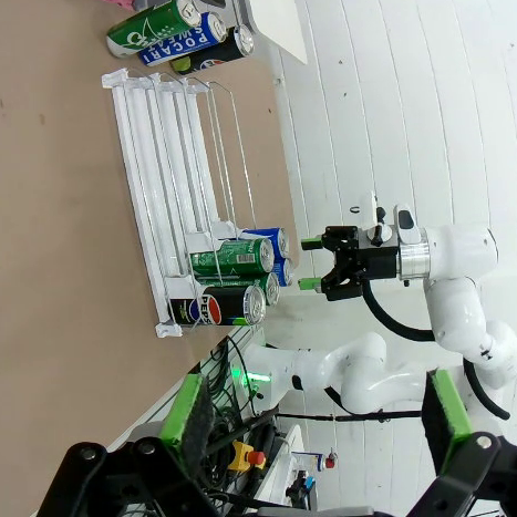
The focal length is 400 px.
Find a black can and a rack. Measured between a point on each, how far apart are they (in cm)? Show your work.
Black can: at (226, 306), depth ≈ 53.1 cm
Rack: at (156, 106), depth ≈ 57.3 cm
Difference across the image ≈ 31.6 cm
Depth difference = 57.3 - 53.1 = 4.2 cm
Straight-line distance = √(difference across the image² + depth difference²) = √(31.6² + 4.2²) = 31.9 cm
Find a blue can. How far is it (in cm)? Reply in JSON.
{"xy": [210, 32], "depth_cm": 53.3}
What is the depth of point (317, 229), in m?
2.09
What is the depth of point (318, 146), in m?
1.97
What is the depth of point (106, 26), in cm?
47.9
